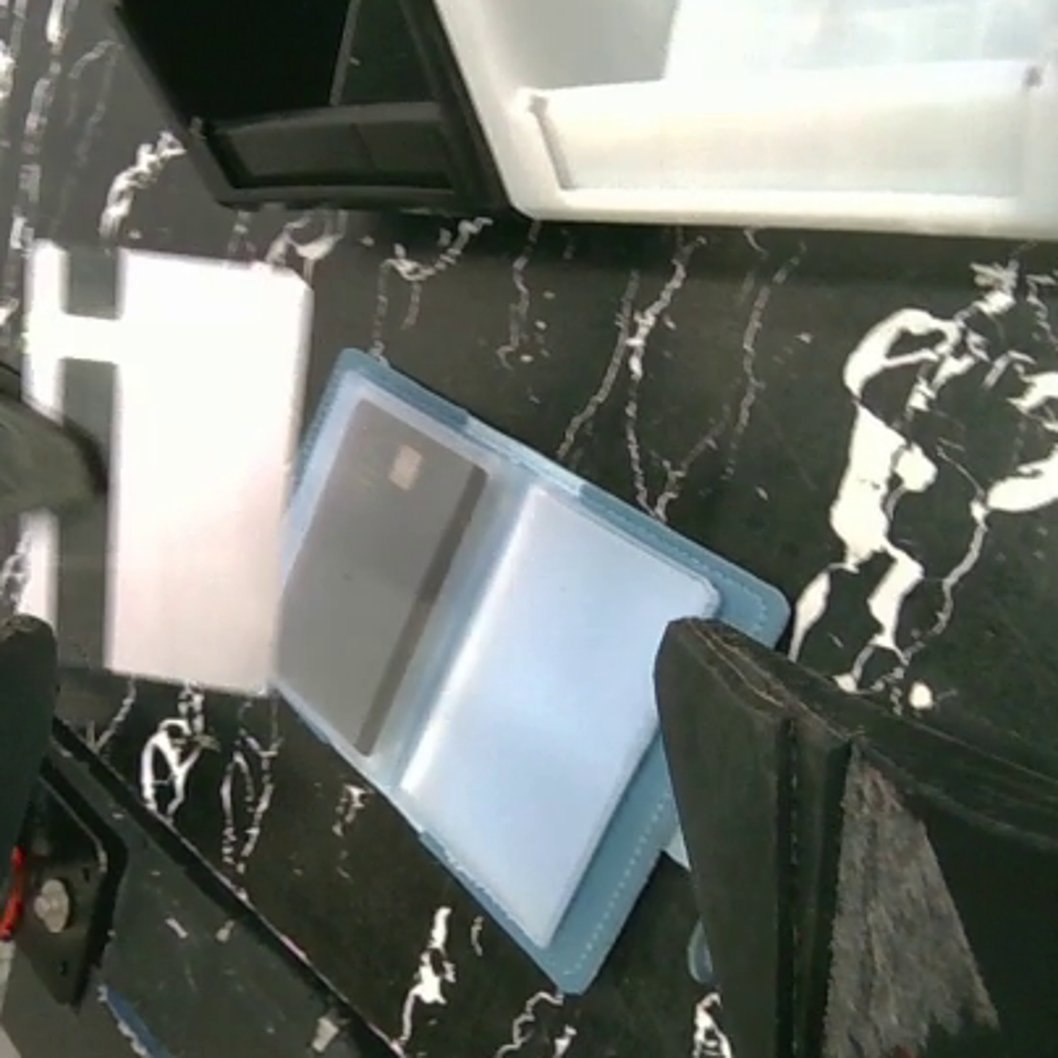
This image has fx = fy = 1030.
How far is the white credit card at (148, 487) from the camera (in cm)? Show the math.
Physical span ≈ 8.5 cm
Edge pixels: (128, 675), (173, 258)
Apparent span = √((173 - 128)² + (675 - 258)²) = 419 px
Depth = focal length · physical span / apparent span = 1030 · 8.5 / 419 = 20.9 cm
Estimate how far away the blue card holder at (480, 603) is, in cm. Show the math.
Physical span ≈ 9.9 cm
Edge pixels: (391, 800), (578, 478)
Apparent span = √((578 - 391)² + (800 - 478)²) = 372 px
Depth = focal length · physical span / apparent span = 1030 · 9.9 / 372 = 27.4 cm
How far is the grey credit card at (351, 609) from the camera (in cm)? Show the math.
Physical span ≈ 8.4 cm
Edge pixels: (311, 705), (425, 435)
Apparent span = √((425 - 311)² + (705 - 435)²) = 293 px
Depth = focal length · physical span / apparent span = 1030 · 8.4 / 293 = 29.5 cm
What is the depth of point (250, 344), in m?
0.195
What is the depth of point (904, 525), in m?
0.198
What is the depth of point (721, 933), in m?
0.121
